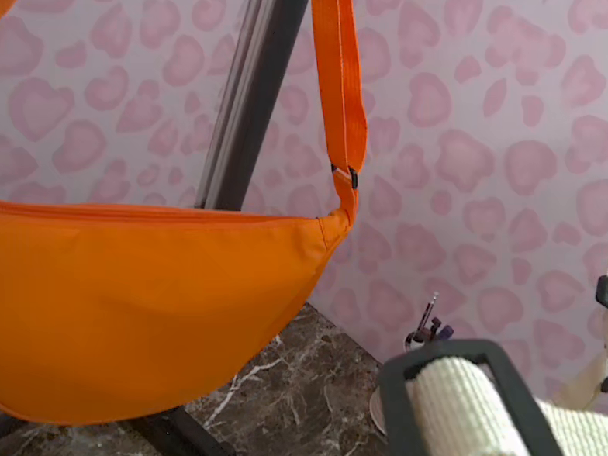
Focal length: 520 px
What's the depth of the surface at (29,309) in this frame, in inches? 14.9 in
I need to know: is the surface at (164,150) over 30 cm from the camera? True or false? true
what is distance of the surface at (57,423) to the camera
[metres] 0.417 m
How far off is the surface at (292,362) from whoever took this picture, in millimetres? 740 mm
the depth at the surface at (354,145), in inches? 15.5 in
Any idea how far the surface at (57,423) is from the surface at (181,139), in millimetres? 529 mm
